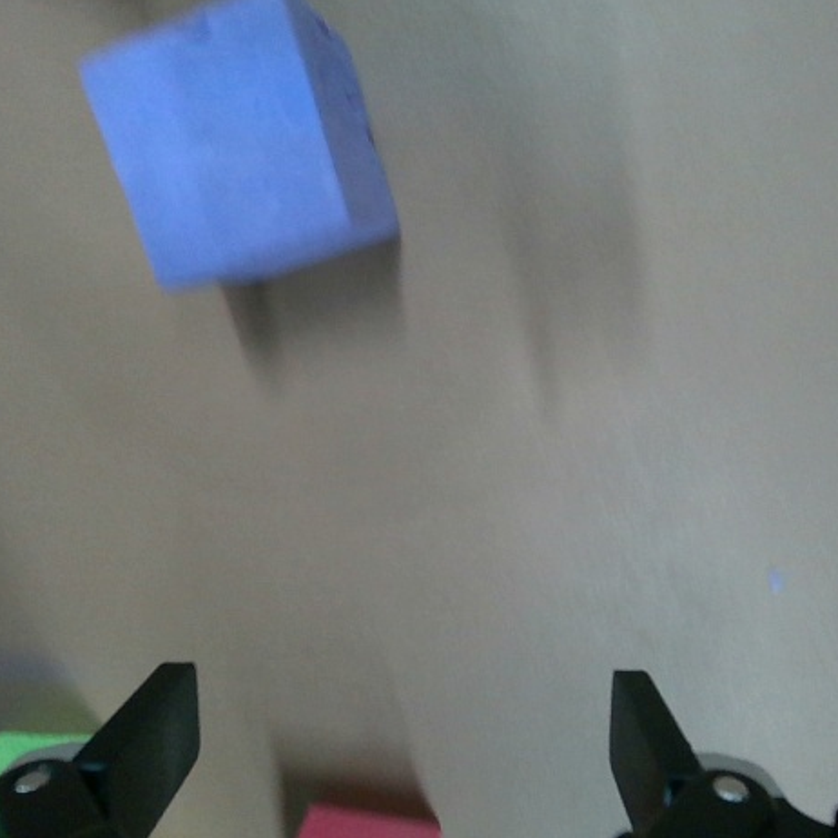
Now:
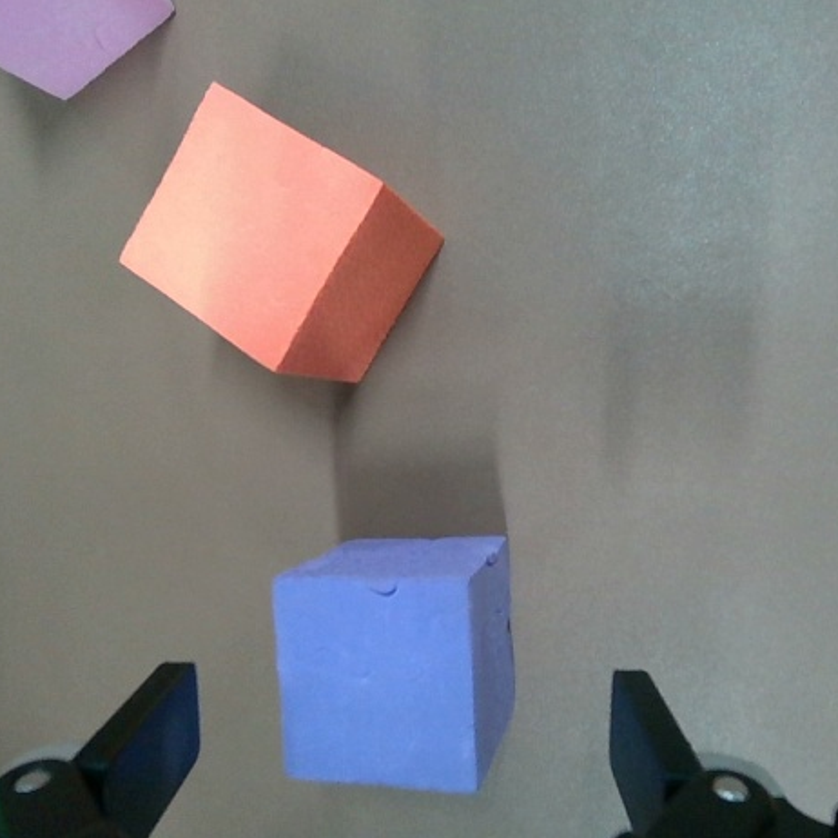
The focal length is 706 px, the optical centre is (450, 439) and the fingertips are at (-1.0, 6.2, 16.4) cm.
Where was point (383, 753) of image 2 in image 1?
[248, 220]
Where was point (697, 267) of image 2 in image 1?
out of view
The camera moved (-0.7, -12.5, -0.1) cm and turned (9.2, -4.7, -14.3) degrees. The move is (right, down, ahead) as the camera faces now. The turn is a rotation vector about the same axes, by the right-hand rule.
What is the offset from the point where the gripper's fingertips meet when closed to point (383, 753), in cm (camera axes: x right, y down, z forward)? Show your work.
Same point in image 1: (248, 220)
Lens distortion: small
With the camera's turn undone = (248, 220) rotated by (-9.2, 4.7, 14.3) degrees = (358, 308)
Shift in y = 308 - 753 = -445 px
Pixels from centre = 308 - 439 = -131 px
Depth = (focal length * move down - pixels from centre * move ahead) / shift = (706 * (-12.5) - (-131) * (-0.1)) / (-445) = (-8825 - 13.1) / (-445) = -8838.1 / (-445) = 19.9 cm
Right of the camera = (x - centre x) * depth / focal length = (383 - 450) * 19.9 / 706 = -1.9 cm
Down from the camera = (y - centre y) * depth / focal length = (753 - 439) * 19.9 / 706 = 8.9 cm
From the fingertips = (right, down, depth) - fingertips = (-1.9, 8.9, 19.9) - (-1.0, 6.2, 16.4) = (-0.9, 2.7, 3.5) cm
Between the fingers? no
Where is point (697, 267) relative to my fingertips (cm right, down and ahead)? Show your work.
Same point in image 1: out of view, so can't triangulate
Estimated depth ~ 22.3 cm
Right of the camera = (x - centre x) * depth / focal length = (697 - 450) * 22.3 / 706 = 7.8 cm
Down from the camera = (y - centre y) * depth / focal length = (267 - 439) * 22.3 / 706 = -5.4 cm
From the fingertips = (right, down, depth) - fingertips = (7.8, -5.4, 22.3) - (-1.0, 6.2, 16.4) = (8.8, -11.6, 5.9) cm
Between the fingers? no
